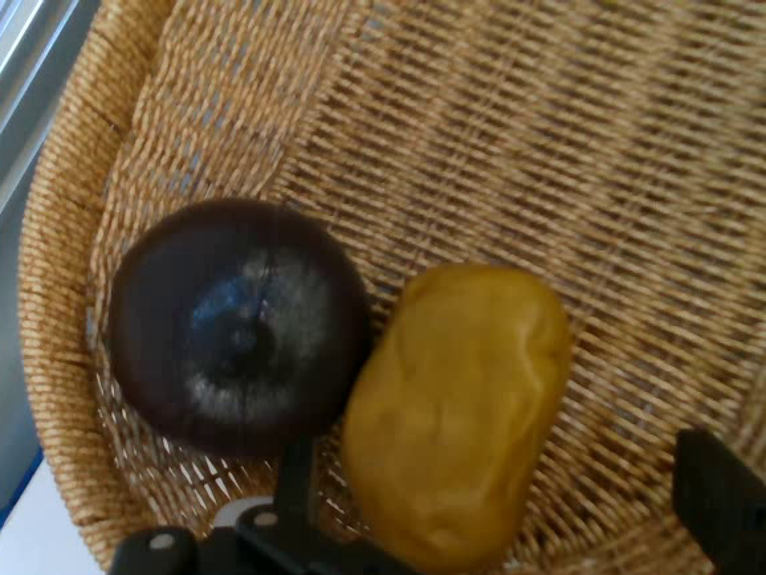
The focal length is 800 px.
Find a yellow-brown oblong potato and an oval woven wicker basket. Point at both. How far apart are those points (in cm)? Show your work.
Yellow-brown oblong potato: pixel (453, 411), depth ≈ 22.1 cm
Oval woven wicker basket: pixel (607, 131), depth ≈ 26.5 cm
Difference across the image ≈ 10.4 cm
Depth difference = 26.5 - 22.1 = 4.4 cm
Distance = sqrt(difference across the image^2 + depth difference^2) = sqrt(10.4^2 + 4.4^2) = 11.3 cm
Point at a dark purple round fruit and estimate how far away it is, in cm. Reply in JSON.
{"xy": [235, 326], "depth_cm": 22.3}
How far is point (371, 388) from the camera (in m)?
0.231
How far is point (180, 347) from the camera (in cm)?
22.3
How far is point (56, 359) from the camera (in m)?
0.240
